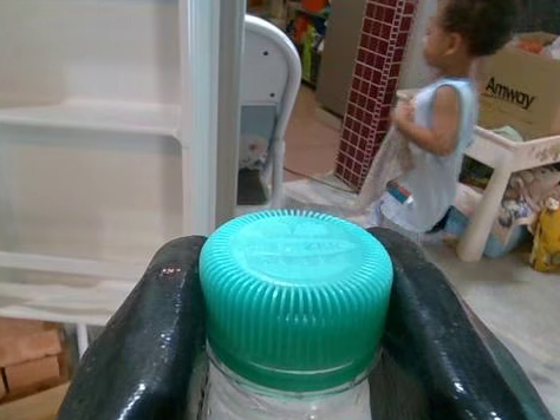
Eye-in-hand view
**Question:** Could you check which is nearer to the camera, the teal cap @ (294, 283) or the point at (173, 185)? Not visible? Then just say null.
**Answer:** The teal cap @ (294, 283)

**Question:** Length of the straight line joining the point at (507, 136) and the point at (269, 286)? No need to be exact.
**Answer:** 1557mm

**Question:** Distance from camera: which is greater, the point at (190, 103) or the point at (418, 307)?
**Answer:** The point at (190, 103)

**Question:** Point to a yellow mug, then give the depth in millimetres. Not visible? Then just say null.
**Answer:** null

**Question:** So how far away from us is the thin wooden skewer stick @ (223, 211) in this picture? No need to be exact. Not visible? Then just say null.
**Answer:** null

